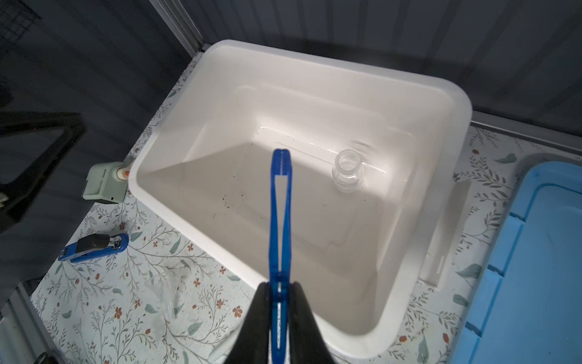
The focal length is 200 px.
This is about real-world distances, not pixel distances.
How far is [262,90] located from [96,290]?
51.3cm

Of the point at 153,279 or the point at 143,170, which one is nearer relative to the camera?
the point at 143,170

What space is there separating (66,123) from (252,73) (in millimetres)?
227

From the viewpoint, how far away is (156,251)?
418 mm

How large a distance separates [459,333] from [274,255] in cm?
31.9

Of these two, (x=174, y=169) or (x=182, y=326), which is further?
(x=182, y=326)

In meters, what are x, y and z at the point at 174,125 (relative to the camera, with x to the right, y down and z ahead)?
(-0.146, -0.068, 0.284)

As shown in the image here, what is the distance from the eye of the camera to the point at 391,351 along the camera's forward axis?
27.2 cm

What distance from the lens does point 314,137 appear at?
1.210ft

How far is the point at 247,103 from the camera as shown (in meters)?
0.373

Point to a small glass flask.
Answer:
[348, 171]

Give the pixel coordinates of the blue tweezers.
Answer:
(280, 204)

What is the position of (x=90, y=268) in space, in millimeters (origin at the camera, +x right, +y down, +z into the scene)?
(-418, 189, 450)

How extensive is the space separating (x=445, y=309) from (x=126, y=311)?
538 mm

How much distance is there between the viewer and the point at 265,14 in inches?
16.43

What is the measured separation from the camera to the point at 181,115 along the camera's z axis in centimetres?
28.8

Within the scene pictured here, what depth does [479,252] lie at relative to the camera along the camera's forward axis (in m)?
0.278

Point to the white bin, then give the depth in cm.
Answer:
[463,126], 17.3 cm

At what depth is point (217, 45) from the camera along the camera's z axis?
0.966 feet

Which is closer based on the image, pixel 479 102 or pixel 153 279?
pixel 479 102
